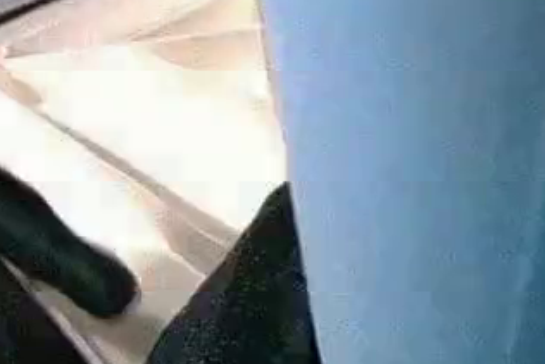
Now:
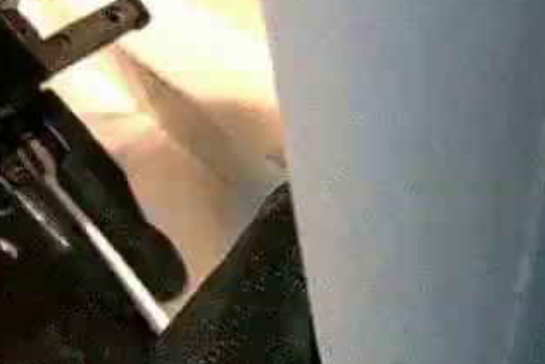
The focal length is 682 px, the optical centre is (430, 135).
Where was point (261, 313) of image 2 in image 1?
on the gripper
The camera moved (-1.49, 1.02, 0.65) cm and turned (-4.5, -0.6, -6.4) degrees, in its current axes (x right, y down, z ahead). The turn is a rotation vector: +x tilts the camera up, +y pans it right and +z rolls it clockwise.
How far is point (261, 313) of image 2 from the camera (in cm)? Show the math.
In image 1: it moves with the camera, so can't triangulate
Depth by eye ≈ 7.8 cm
